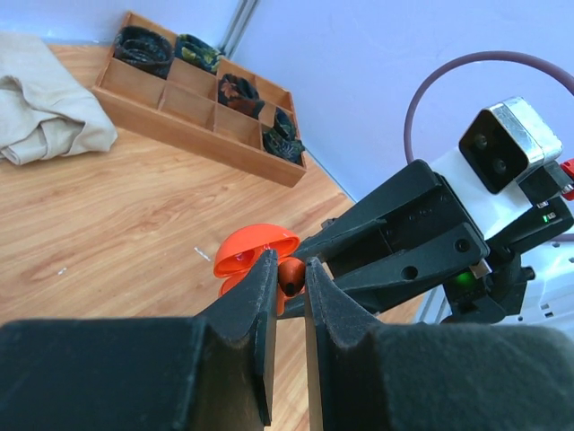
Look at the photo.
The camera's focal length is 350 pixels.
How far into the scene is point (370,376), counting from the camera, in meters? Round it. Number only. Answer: 0.04
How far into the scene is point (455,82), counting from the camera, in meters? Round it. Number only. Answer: 0.65
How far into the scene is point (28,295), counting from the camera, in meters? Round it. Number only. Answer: 0.32
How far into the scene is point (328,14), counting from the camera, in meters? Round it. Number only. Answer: 0.73
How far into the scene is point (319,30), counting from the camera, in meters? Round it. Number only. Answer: 0.75
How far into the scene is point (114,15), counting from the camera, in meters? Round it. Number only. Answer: 0.61
